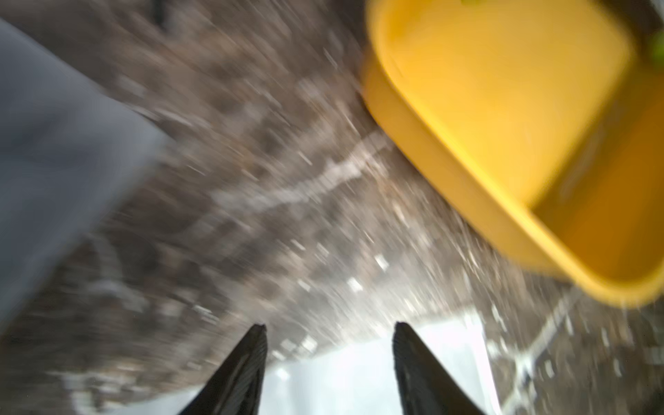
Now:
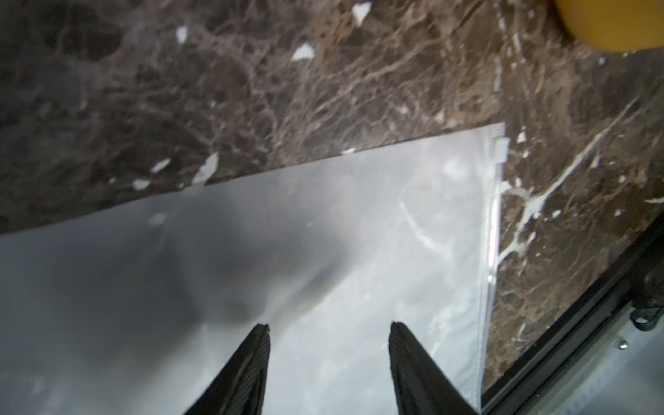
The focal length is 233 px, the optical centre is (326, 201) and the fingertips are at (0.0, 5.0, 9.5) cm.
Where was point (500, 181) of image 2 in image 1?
[488, 345]
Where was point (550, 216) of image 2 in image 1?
[546, 376]
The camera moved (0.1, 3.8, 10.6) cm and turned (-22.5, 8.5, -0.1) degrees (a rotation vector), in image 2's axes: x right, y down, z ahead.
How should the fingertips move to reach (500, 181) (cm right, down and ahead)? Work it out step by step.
Same point in image 1: (488, 345)
Lens distortion: small
With the camera's turn undone = (488, 345) rotated by (22.5, -8.5, 0.1) degrees = (424, 233)
Parallax in x = 424 - 500 = -76 px
Pixels from centre = 424 - 326 = 98 px
Depth = (focal length * move right - pixels from centre * move ahead) / parallax = (233 * 0.1 - 98 * 10.6) / (-76) = (23.3 - 1038.8) / (-76) = -1015.5 / (-76) = 13.4 cm
Right of the camera = (x - centre x) * depth / focal length = (500 - 326) * 13.4 / 233 = 10.0 cm
Down from the camera = (y - centre y) * depth / focal length = (181 - 201) * 13.4 / 233 = -1.2 cm
From the fingertips = (right, down, depth) - fingertips = (10.0, -1.2, 13.4) - (0.0, 5.0, 9.5) = (10.0, -6.2, 3.9) cm
Between the fingers? no
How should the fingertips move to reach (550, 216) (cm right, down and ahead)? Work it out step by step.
Same point in image 1: (546, 376)
Lens distortion: small
With the camera's turn undone = (546, 376) rotated by (22.5, -8.5, 0.1) degrees = (460, 251)
Parallax in x = 460 - 550 = -90 px
Pixels from centre = 460 - 326 = 134 px
Depth = (focal length * move right - pixels from centre * move ahead) / parallax = (233 * 0.1 - 134 * 10.6) / (-90) = (23.3 - 1420.4) / (-90) = -1397.1 / (-90) = 15.5 cm
Right of the camera = (x - centre x) * depth / focal length = (550 - 326) * 15.5 / 233 = 14.9 cm
Down from the camera = (y - centre y) * depth / focal length = (216 - 201) * 15.5 / 233 = 1.0 cm
From the fingertips = (right, down, depth) - fingertips = (14.9, 1.0, 15.5) - (0.0, 5.0, 9.5) = (14.9, -4.0, 6.0) cm
Between the fingers? no
